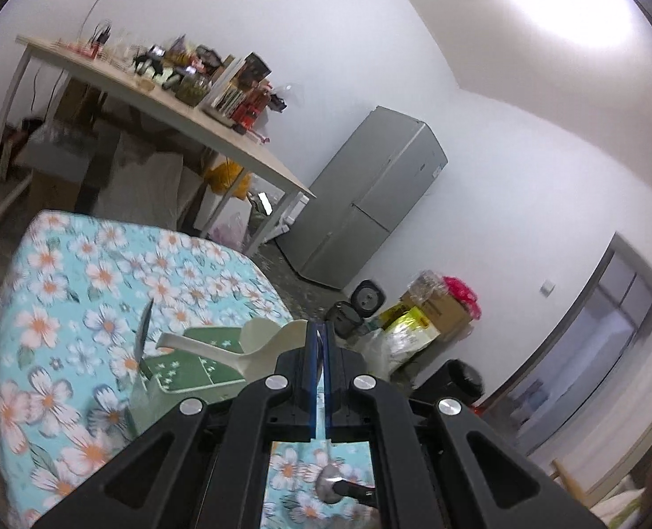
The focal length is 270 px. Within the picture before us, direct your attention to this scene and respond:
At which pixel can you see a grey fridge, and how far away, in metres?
(363, 211), 2.123 metres

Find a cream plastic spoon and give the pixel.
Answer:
(256,348)

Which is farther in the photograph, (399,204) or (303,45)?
(399,204)

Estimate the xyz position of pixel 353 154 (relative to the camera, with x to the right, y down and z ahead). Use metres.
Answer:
(0.244, -0.958, 2.231)

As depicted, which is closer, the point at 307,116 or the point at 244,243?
the point at 244,243

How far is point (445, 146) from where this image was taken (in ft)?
7.870

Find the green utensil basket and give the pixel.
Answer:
[185,366]

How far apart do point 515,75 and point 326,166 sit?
2.170m

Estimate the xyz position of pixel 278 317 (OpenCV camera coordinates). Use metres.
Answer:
(-0.105, 0.118, 0.593)

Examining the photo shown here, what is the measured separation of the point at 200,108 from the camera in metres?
0.946

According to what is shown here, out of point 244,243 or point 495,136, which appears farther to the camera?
point 495,136

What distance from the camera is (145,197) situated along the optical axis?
1.034 metres

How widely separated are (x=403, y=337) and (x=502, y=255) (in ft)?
3.438

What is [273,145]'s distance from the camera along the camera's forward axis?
208.2cm

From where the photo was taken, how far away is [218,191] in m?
1.627

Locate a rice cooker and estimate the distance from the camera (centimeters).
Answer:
(363, 295), 203.3 centimeters

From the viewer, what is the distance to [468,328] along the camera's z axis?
1883 millimetres

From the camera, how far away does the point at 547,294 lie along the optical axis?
152.4 cm

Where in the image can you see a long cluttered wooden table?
(163, 96)

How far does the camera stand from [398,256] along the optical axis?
2.450 m

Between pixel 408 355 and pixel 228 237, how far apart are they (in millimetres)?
1380

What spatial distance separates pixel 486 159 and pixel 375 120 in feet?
3.586
